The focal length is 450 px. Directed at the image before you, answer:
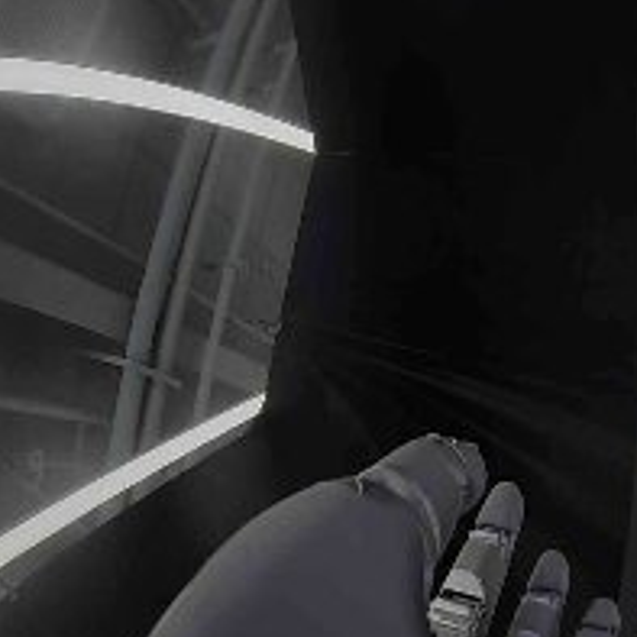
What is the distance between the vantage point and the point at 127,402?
7.188 ft

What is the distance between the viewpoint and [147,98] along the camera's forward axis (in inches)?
66.11

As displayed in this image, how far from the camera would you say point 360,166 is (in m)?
1.738

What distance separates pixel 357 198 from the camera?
172.4 cm

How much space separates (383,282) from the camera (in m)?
1.581

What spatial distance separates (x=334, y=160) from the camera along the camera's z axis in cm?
182.5
